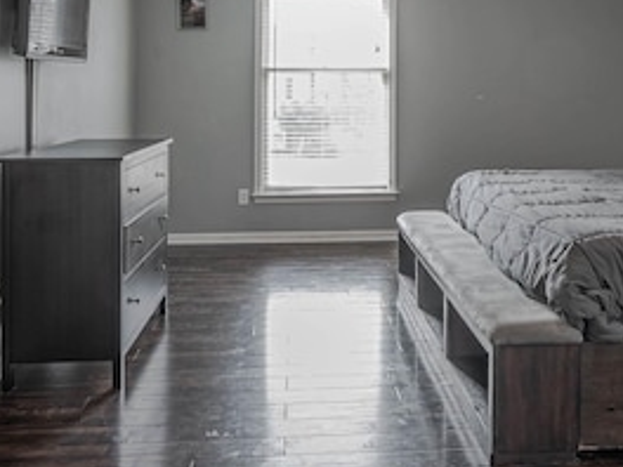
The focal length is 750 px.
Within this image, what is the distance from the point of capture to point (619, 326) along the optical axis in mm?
2462

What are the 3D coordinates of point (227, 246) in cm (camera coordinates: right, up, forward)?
(-65, -8, 602)

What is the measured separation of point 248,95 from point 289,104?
0.33 metres

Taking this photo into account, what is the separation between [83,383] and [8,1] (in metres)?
1.70

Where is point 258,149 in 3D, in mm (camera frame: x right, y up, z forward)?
(-418, 685, 5976)

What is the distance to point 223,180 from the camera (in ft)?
19.7

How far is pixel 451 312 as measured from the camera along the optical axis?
10.7ft

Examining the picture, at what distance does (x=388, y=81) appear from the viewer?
5.91 m

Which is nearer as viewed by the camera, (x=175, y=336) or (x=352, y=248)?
(x=175, y=336)

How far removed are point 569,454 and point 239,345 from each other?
1.69m

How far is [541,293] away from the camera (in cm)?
265

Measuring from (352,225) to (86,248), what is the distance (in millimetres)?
3231

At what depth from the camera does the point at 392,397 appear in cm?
306

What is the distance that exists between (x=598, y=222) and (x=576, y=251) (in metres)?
0.35

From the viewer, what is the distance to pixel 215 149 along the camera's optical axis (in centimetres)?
599

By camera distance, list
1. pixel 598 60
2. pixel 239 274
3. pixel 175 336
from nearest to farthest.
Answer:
pixel 175 336 → pixel 239 274 → pixel 598 60

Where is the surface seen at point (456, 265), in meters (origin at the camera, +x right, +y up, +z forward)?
(0.62, -0.13, 3.19)

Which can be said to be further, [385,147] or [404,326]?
[385,147]

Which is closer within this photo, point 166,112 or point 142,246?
point 142,246

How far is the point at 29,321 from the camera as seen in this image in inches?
125

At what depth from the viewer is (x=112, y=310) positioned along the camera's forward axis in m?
3.16

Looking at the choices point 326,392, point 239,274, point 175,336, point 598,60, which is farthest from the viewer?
point 598,60

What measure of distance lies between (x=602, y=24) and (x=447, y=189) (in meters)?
1.90
